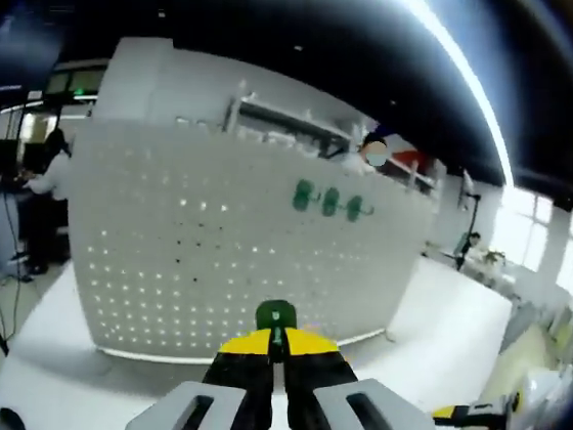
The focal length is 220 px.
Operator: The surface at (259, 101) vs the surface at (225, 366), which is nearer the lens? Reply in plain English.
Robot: The surface at (225, 366).
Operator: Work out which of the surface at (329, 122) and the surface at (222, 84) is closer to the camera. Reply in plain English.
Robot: The surface at (222, 84), I think.
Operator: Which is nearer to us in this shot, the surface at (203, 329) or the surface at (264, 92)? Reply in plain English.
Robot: The surface at (203, 329) is nearer the lens.
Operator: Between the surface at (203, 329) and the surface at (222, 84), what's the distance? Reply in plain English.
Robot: Roughly 2.86 meters in a straight line.
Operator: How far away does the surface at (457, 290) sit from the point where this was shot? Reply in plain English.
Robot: The surface at (457, 290) sits about 0.95 meters away.
